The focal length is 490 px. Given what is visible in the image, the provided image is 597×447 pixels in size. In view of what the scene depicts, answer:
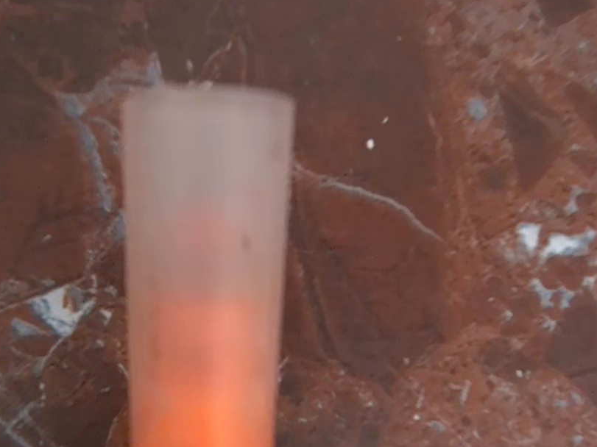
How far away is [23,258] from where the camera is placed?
0.10 metres

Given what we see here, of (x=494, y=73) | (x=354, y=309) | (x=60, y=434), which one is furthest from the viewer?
(x=494, y=73)

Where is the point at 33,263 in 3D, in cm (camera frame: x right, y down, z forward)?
(-5.7, 0.8, 9.7)

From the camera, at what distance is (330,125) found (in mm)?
121

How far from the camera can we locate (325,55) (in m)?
0.12

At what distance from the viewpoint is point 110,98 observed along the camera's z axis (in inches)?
4.27

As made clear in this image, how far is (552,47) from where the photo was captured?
0.462 ft

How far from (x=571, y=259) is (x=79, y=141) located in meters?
0.12

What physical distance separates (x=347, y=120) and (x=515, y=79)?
0.140ft

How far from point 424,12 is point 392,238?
0.05 metres

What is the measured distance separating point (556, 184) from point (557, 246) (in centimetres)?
1.4

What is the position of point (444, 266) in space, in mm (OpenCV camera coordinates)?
(32, 10, 123)

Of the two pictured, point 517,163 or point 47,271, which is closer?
point 47,271

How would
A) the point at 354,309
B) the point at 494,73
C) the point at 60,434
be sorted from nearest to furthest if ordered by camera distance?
the point at 60,434 → the point at 354,309 → the point at 494,73

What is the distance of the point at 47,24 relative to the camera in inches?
4.24

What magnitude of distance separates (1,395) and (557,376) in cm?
12.5

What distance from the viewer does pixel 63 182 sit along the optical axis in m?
0.10

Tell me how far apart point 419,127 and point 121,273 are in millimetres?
76

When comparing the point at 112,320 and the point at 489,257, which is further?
the point at 489,257

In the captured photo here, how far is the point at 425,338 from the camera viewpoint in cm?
11.8

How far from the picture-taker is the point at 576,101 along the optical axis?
140mm

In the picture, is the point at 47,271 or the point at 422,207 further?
the point at 422,207

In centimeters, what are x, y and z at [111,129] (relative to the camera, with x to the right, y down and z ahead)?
(-4.2, -1.9, 10.7)
